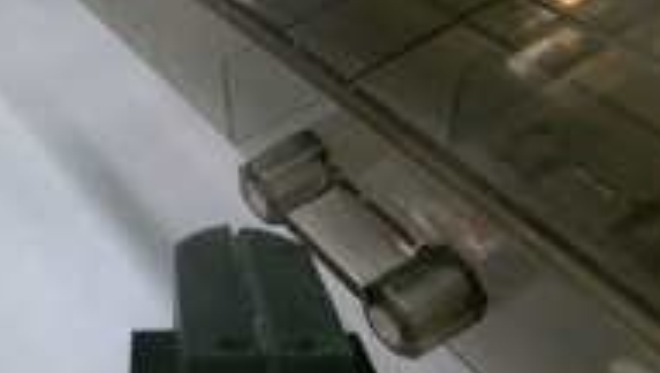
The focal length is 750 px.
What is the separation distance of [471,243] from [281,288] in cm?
2.0

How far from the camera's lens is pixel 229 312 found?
78mm

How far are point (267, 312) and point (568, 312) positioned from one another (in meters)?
0.028

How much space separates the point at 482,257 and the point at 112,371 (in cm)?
8.9

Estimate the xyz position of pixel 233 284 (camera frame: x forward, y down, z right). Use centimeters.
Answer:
(8.3, 1.1, -1.1)

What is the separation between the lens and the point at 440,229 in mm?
82

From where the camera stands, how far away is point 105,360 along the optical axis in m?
0.142

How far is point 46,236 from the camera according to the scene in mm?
164

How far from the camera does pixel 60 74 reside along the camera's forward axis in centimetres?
20.4

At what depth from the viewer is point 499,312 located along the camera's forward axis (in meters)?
0.080

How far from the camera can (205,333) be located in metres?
0.075

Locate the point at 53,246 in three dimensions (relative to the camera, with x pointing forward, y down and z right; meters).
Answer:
(0.162, 0.013, -0.062)

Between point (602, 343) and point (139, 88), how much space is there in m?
0.154

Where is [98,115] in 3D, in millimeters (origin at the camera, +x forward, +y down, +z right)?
(192, -19, -61)

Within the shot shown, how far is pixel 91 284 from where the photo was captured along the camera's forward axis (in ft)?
0.510

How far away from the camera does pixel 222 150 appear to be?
7.17 inches
